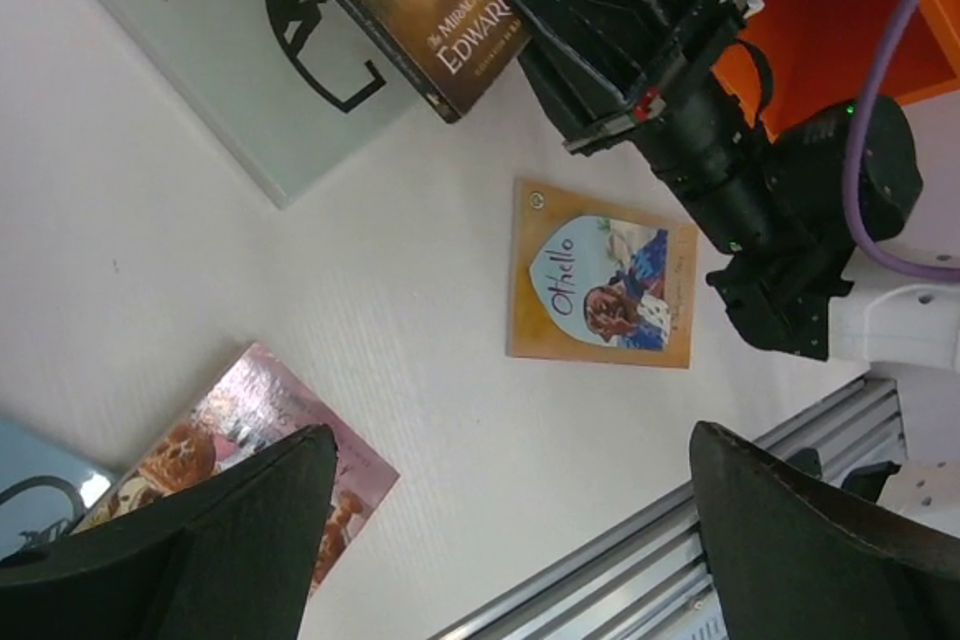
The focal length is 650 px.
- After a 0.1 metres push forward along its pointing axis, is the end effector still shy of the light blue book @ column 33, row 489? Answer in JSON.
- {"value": false}
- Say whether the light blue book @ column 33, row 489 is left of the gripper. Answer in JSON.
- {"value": true}
